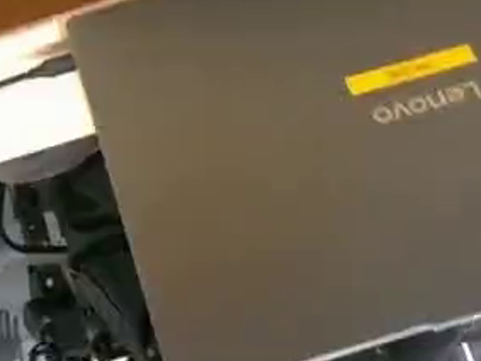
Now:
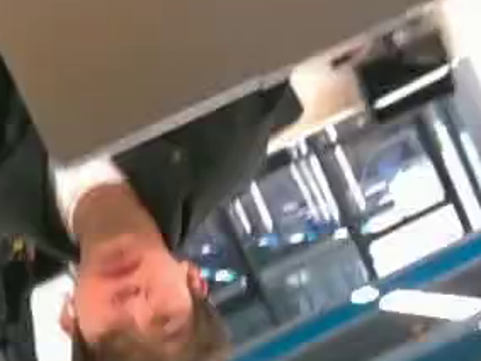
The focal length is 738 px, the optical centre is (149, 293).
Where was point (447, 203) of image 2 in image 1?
out of view
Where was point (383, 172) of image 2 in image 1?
out of view
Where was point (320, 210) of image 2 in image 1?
out of view
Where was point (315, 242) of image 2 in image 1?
out of view
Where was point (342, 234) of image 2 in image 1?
out of view
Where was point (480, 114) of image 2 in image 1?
out of view
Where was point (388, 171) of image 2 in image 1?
out of view
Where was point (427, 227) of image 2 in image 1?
out of view
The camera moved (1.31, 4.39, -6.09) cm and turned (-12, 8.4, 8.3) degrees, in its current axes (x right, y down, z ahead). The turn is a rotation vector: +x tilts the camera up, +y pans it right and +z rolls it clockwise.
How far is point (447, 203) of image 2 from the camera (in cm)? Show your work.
Same point in image 1: out of view, so can't triangulate
Estimated depth ≈ 581.5 cm
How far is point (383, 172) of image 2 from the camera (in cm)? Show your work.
Same point in image 1: out of view, so can't triangulate
Estimated depth ≈ 577.4 cm
